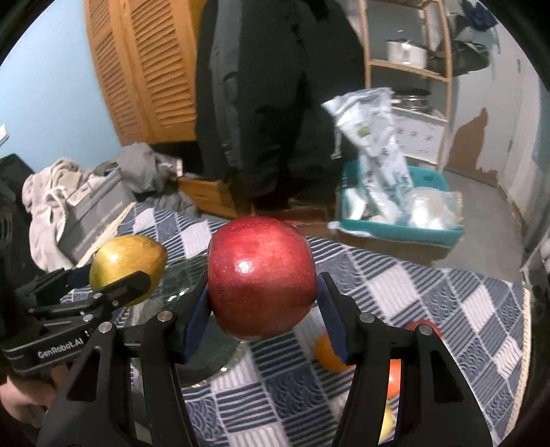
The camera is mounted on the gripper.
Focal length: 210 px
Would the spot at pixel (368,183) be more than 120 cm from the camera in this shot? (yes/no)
no

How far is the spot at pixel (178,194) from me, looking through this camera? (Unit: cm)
99 cm

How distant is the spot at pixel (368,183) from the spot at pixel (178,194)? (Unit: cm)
85 cm

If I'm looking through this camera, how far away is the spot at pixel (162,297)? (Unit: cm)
37 cm

